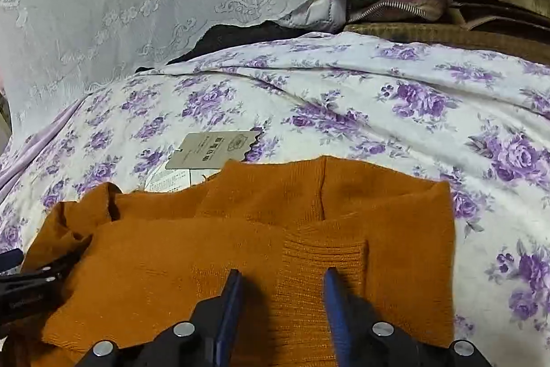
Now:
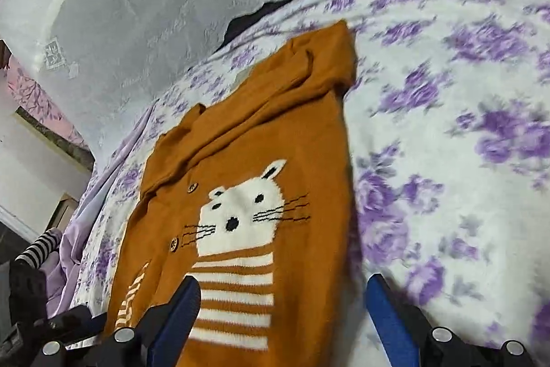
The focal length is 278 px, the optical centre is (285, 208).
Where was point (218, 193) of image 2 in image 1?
out of view
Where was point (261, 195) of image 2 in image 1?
out of view
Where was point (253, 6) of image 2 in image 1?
[249, 19]
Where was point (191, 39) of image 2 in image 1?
[155, 32]
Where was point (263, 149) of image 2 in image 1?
out of view
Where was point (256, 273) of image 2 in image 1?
out of view
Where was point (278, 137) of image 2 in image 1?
out of view
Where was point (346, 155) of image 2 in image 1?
out of view
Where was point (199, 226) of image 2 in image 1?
out of view
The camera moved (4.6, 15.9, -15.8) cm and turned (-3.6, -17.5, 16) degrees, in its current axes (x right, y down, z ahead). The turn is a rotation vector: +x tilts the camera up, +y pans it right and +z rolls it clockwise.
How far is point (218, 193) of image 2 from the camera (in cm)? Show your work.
Match in image 1: out of view, so can't triangulate
Depth ≈ 21.4 cm
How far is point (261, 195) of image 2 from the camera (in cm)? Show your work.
Match in image 1: out of view, so can't triangulate
Depth ≈ 18.0 cm
